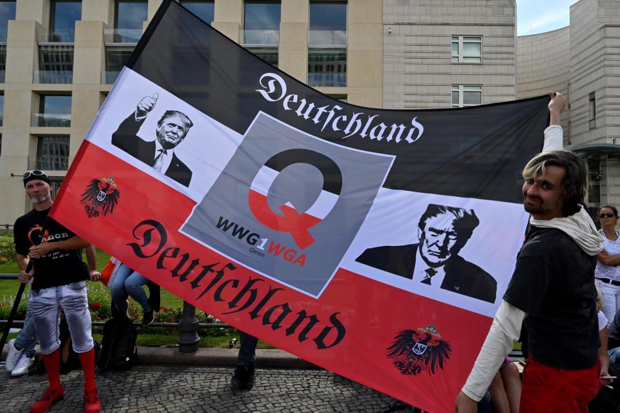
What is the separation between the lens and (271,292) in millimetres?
2918

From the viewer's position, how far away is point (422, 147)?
128 inches

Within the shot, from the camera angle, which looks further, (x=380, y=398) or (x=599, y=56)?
(x=599, y=56)

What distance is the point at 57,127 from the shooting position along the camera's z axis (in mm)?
28562

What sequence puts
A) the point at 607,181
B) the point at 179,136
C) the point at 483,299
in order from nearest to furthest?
the point at 483,299 < the point at 179,136 < the point at 607,181

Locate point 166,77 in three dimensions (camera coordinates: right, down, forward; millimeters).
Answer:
(-1173, -1061, 3406)

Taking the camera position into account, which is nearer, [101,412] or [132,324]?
[101,412]

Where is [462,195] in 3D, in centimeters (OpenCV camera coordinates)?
(114, -8, 310)

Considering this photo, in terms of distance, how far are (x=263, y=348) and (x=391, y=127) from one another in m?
3.21

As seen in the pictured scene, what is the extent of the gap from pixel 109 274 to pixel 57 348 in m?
1.34

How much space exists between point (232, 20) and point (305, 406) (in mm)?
28185

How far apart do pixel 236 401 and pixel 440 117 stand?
313 cm

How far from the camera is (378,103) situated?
2627 cm

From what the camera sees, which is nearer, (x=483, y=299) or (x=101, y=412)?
(x=483, y=299)

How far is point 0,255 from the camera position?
15.1m

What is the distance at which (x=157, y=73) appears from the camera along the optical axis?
3.39 metres

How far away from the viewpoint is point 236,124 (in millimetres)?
3371

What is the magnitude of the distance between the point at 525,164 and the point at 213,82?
254 cm

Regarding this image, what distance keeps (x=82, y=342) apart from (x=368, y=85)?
25.2 meters

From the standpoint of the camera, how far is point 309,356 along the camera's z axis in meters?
2.70

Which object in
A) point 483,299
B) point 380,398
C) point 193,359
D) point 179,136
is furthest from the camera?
point 193,359

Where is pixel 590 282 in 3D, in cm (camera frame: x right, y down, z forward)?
(125, 34, 185)

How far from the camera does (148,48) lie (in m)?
3.39
